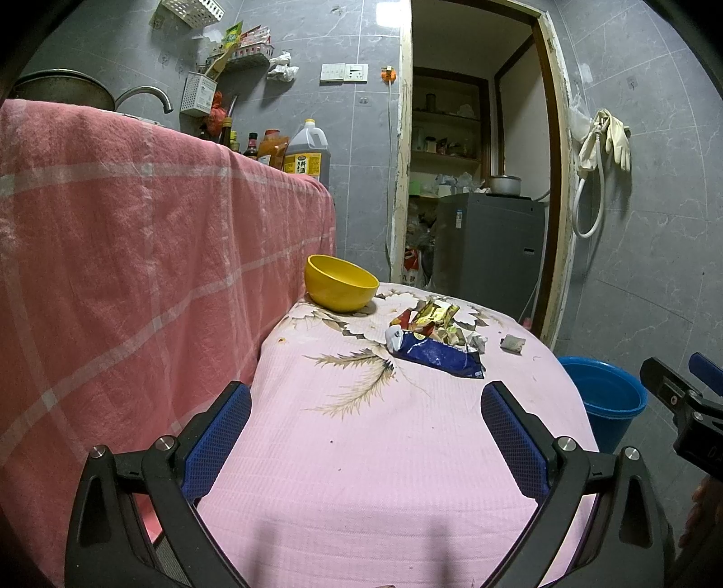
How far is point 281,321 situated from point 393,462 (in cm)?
28.5

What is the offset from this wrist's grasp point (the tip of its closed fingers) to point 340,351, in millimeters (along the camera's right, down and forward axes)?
(-28, 24, 213)

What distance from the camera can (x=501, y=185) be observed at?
1.33 meters

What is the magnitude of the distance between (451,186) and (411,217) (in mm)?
591

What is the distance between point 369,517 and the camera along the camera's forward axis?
14.6 cm

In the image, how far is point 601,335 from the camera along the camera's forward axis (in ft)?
2.57

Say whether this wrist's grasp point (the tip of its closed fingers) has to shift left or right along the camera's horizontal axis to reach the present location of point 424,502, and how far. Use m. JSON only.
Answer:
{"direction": "right", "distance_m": 0.044}

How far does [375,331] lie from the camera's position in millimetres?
437

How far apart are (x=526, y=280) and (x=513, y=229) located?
29.0cm

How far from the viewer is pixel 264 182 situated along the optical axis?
317mm

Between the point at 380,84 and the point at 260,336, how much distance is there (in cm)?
94.1

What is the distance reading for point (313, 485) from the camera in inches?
6.66

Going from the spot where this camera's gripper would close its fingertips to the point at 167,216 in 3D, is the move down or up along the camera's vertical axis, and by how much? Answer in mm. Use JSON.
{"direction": "up", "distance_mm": 97}

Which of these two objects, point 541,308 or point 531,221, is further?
point 531,221

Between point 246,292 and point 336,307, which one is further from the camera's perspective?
point 336,307

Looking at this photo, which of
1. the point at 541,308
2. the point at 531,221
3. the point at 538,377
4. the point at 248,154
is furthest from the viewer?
the point at 531,221

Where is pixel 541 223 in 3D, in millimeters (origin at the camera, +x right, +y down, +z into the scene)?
(968, -443, 1240)

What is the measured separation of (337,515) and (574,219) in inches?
43.16

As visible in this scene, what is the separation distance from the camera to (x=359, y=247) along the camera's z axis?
0.95 meters

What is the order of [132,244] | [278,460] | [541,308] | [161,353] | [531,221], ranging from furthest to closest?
1. [531,221]
2. [541,308]
3. [278,460]
4. [161,353]
5. [132,244]

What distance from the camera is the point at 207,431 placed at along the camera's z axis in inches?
2.87

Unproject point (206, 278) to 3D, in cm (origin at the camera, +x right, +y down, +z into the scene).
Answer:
(-14.0, -2.3, 22.0)

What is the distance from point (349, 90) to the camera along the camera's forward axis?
30.47 inches

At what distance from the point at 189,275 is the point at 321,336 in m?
0.21

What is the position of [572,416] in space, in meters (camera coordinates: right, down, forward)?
(0.257, 0.137, 0.248)

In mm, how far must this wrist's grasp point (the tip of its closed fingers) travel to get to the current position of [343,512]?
108

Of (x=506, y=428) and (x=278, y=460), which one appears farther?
(x=278, y=460)
